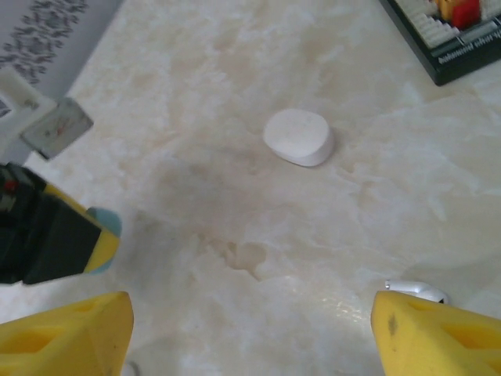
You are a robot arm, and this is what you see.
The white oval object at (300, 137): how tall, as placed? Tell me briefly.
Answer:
The white oval object at (300, 137) stands 2.7 cm high.
